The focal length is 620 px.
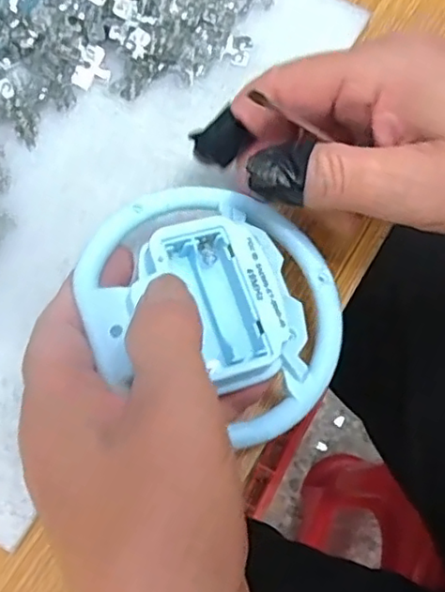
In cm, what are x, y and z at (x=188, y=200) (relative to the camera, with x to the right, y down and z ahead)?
(-1.4, -3.9, 25.2)

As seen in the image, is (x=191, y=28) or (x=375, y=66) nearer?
(x=375, y=66)

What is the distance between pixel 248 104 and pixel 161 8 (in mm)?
113

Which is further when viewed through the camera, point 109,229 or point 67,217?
point 67,217

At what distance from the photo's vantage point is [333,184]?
0.219m

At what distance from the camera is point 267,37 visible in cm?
32.4

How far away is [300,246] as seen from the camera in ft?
0.842

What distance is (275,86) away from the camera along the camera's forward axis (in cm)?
23.4

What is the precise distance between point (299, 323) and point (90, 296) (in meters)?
0.079

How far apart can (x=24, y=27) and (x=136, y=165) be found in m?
0.094

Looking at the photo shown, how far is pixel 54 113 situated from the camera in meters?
0.300

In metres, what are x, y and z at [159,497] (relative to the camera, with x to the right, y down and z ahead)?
(-0.017, 0.053, 0.159)

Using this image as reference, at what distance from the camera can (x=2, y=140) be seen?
0.958 ft

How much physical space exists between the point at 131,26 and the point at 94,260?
0.140m

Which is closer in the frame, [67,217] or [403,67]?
[403,67]

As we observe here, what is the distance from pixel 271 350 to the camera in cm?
21.9

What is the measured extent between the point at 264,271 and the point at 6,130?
15.2 cm

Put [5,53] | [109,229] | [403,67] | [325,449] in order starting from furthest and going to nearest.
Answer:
[325,449] → [5,53] → [109,229] → [403,67]

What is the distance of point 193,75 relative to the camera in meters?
0.313

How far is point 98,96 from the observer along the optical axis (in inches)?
12.05

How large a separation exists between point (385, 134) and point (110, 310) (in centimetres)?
11.7

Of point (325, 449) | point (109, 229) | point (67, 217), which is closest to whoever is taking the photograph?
point (109, 229)

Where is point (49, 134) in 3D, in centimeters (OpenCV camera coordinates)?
(-8.3, -7.7, 29.6)
